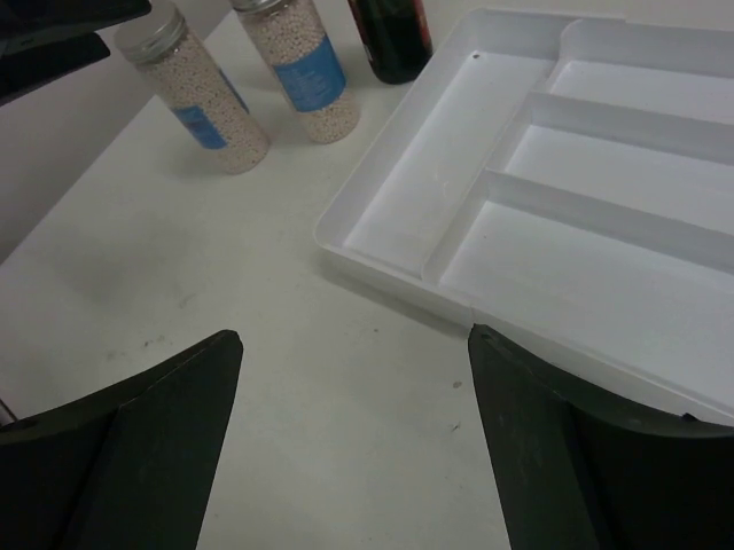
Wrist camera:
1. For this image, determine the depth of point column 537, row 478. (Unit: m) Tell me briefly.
From where the picture was taken, point column 537, row 478 is about 0.090 meters away.
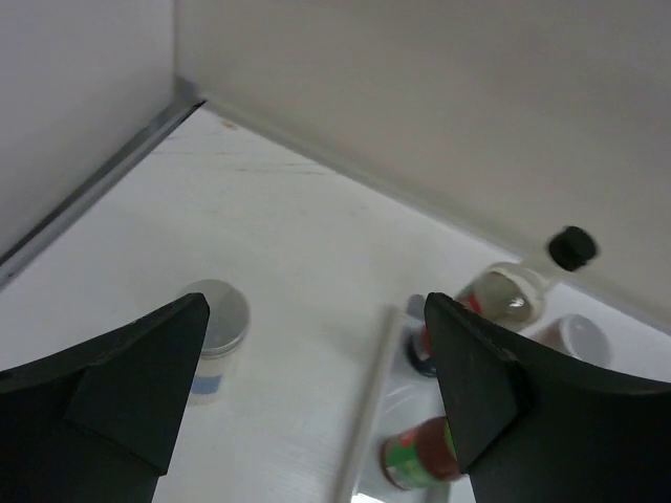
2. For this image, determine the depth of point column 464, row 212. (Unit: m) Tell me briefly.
From where the picture was taken, point column 464, row 212 is about 0.663 meters away.
